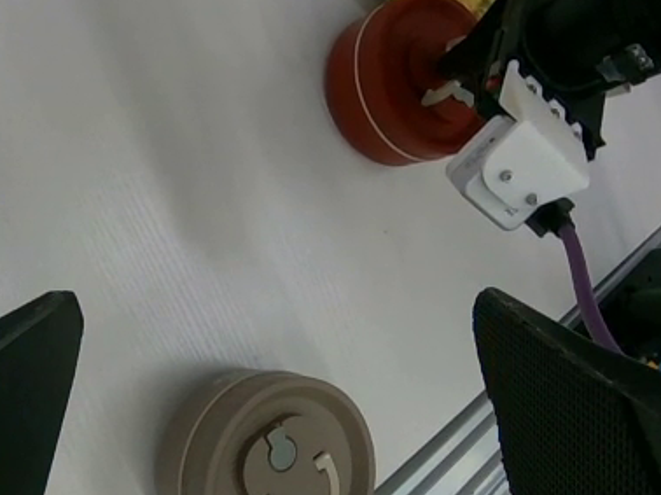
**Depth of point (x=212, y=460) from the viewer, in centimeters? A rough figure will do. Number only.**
34

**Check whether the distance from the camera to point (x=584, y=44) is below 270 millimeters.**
No.

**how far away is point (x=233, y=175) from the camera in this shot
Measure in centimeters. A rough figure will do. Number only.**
44

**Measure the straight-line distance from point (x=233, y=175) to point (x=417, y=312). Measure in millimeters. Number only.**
184

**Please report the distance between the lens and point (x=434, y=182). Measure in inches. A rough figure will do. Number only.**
22

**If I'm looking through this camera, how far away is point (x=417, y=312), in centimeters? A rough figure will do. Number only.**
53

